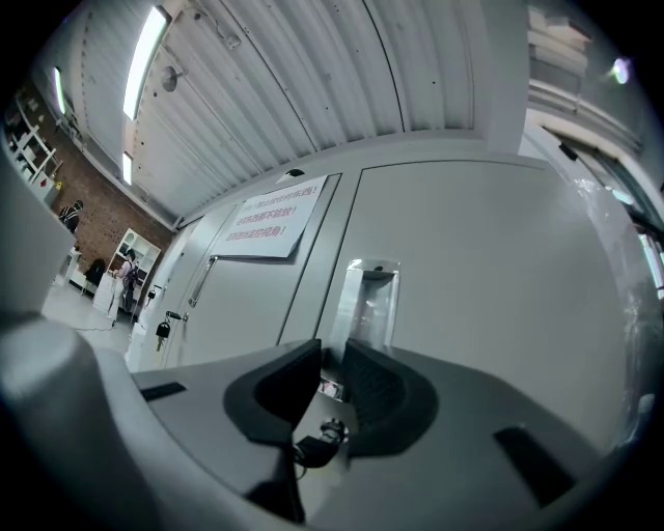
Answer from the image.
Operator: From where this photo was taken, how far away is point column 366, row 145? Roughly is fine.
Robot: About 36 in
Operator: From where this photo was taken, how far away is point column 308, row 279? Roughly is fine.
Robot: About 6 in
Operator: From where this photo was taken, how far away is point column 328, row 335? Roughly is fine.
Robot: About 5 in
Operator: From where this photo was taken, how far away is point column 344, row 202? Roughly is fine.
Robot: About 7 in
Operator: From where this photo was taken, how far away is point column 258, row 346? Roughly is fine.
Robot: About 5 in
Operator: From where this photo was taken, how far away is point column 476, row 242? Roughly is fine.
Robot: About 4 in
